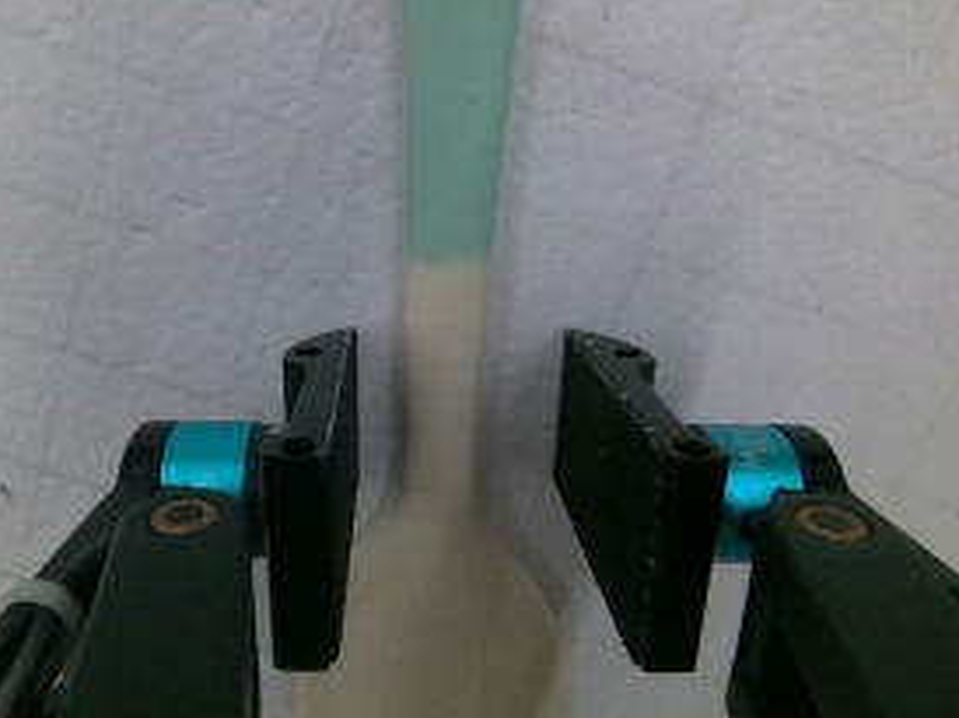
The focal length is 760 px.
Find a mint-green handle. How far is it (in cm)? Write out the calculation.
Pixel: (456, 82)
Edges: (407, 99), (505, 99)
Span in the image = 505 - 407 = 98 px
Physical span ≈ 1.2 cm
Distance from the camera = focal length * physical span / span in the image = 760 * 1.2 / 98 = 9.3 cm
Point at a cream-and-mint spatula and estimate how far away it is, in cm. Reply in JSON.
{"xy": [435, 698], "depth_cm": 10.5}
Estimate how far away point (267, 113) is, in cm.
9.7
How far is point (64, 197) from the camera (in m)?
0.101
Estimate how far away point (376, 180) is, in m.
0.099
